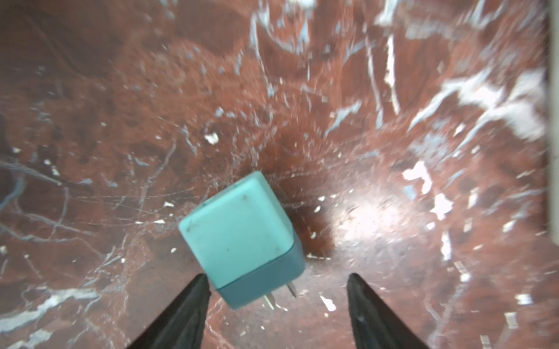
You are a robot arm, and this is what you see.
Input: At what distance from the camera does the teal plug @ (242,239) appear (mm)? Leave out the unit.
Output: 80
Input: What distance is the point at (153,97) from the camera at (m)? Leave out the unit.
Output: 0.10
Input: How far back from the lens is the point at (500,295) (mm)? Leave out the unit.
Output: 119
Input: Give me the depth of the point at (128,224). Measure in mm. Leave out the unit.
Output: 110
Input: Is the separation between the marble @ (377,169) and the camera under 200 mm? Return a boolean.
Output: True
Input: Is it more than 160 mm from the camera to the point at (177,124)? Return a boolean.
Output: False
